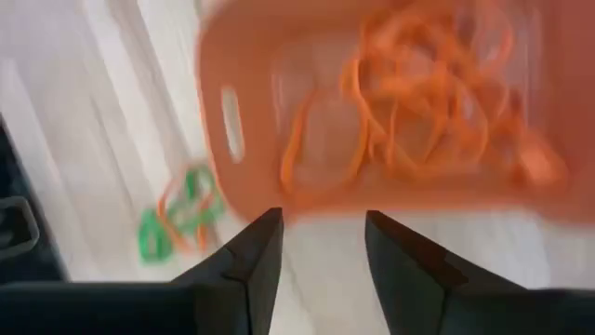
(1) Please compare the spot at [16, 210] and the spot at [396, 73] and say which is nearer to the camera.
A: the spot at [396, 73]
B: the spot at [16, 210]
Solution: A
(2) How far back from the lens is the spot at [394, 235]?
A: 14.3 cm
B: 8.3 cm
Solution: B
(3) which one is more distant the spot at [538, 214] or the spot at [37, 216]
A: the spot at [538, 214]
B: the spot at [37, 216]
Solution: B
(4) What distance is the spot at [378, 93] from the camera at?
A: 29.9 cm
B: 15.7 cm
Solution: B
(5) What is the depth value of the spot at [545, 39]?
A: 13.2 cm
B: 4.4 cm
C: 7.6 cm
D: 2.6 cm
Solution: A
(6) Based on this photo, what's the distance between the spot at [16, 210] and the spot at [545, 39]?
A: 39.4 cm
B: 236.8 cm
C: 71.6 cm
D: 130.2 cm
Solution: A
